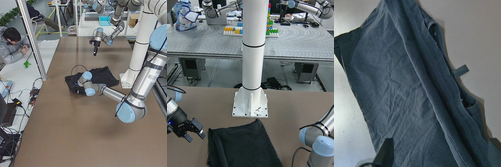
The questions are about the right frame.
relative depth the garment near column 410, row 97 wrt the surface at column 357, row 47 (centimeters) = -12.8
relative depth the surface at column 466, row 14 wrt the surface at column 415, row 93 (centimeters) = -7.2
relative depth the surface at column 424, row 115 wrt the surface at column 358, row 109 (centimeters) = -21.0
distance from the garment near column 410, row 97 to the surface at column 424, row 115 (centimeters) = 5.8
